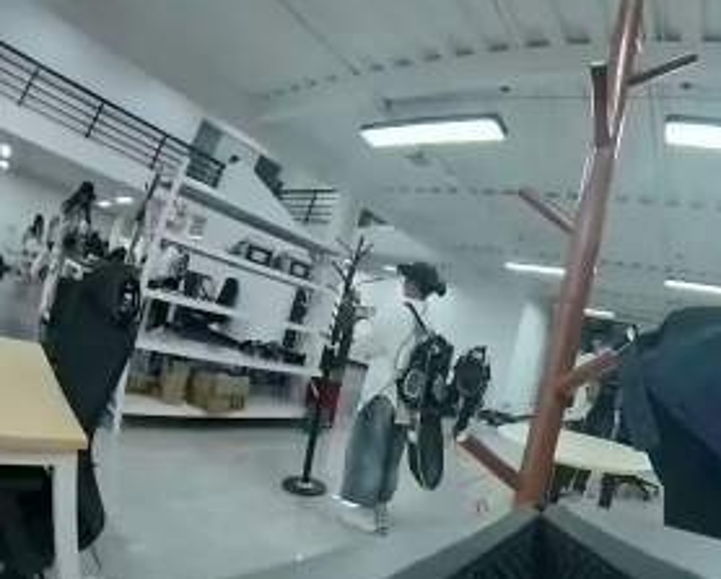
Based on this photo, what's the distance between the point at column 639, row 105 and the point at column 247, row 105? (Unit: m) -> 3.35
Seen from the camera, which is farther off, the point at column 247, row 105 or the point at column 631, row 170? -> point at column 247, row 105
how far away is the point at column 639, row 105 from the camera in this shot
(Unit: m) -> 1.88
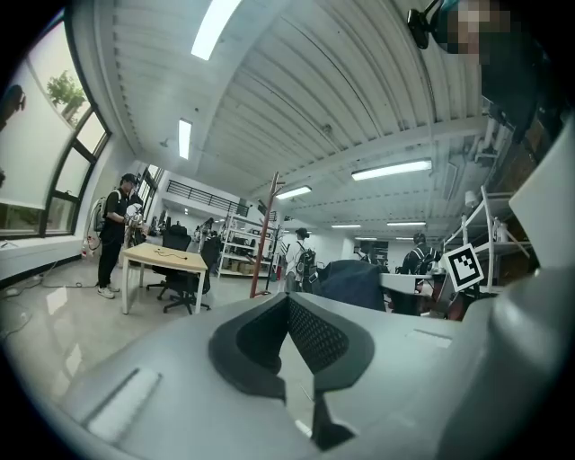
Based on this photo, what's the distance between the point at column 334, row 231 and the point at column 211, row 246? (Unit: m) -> 5.03
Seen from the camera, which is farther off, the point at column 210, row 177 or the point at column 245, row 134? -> point at column 210, row 177
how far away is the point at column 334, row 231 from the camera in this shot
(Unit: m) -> 5.72
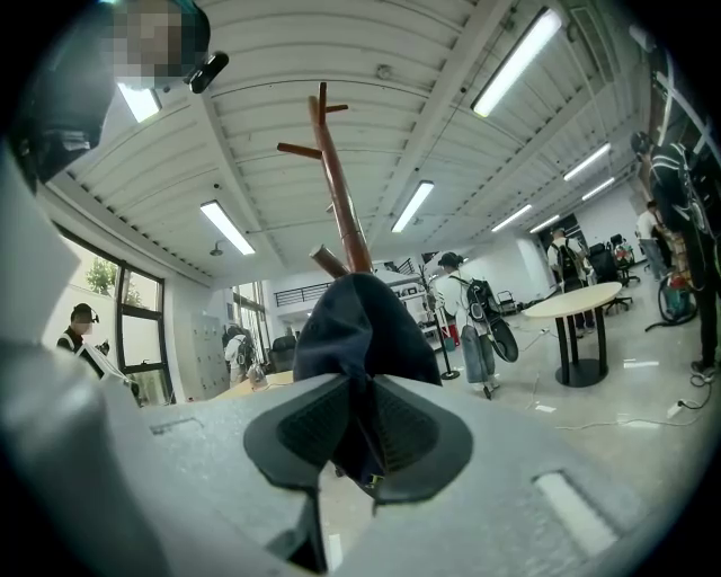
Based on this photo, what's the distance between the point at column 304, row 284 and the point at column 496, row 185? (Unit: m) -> 5.46
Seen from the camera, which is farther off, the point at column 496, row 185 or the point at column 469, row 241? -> point at column 469, row 241
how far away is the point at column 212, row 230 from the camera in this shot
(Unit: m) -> 1.96
